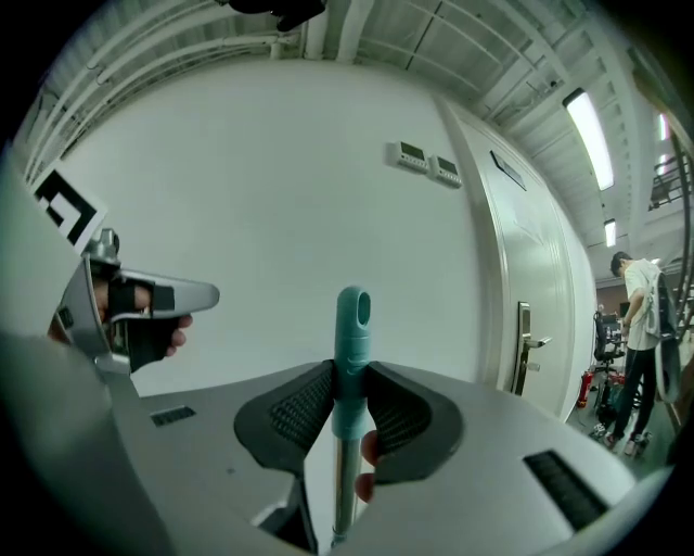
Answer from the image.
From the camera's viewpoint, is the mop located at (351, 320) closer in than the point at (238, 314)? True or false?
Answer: true
